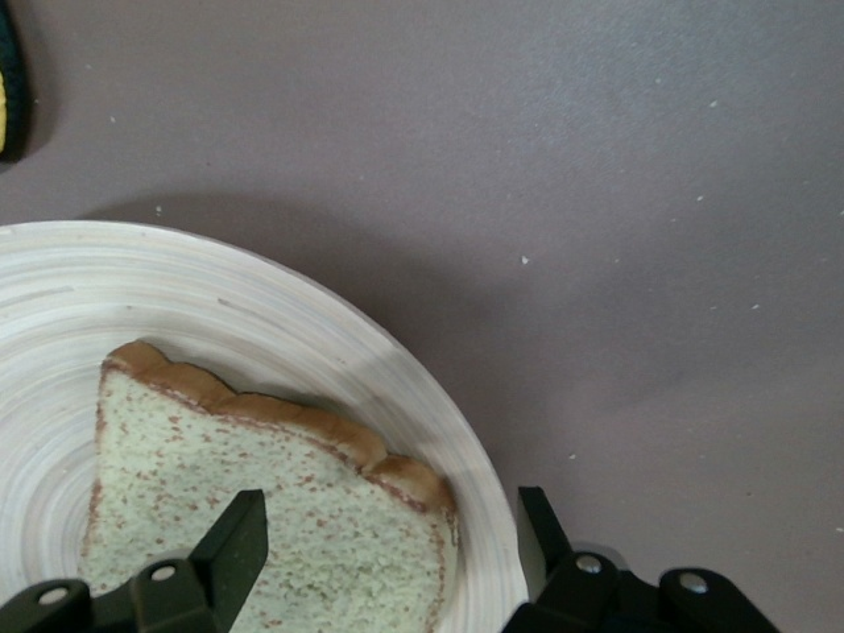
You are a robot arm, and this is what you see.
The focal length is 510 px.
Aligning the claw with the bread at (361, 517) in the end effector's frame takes 1.1 cm to the left and 1.0 cm down.
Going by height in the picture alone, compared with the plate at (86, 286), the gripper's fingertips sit lower.
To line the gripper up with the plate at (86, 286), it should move 10.5 cm to the left and 6.9 cm up.
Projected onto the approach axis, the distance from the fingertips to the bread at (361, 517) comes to 1.1 cm.
